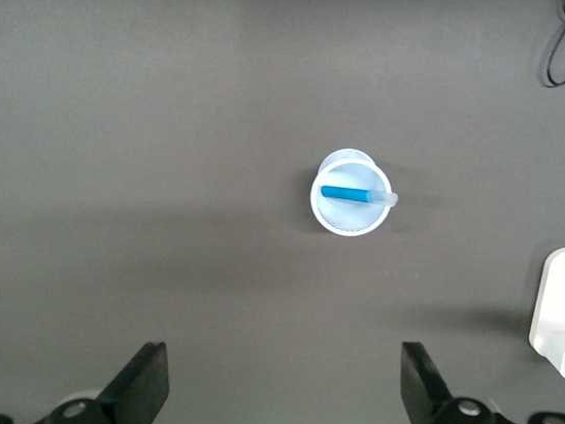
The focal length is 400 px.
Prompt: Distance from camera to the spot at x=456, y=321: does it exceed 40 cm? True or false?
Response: True

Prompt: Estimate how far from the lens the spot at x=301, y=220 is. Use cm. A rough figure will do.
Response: 56 cm

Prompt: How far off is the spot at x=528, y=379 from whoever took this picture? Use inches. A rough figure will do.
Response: 24 in

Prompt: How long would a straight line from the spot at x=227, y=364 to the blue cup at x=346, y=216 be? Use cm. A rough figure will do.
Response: 32 cm

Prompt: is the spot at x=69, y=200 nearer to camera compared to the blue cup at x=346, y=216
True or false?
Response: False

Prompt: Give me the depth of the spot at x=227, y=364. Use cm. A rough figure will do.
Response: 64 cm

